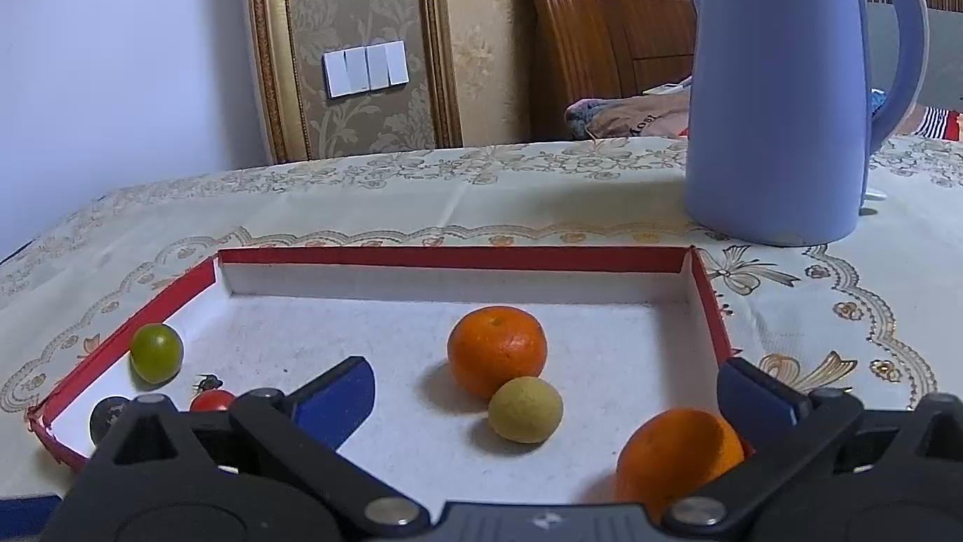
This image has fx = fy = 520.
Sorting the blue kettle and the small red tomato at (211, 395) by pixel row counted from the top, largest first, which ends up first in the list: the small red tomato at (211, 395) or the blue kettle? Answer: The small red tomato
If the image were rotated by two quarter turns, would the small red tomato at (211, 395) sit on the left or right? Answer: Right
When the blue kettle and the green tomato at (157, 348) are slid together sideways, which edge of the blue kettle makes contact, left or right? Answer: Left
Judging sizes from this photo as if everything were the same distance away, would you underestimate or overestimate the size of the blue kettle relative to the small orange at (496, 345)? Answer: Underestimate
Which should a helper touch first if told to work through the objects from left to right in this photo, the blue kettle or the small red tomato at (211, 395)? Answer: The small red tomato
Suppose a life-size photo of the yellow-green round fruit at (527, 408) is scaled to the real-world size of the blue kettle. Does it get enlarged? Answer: Yes
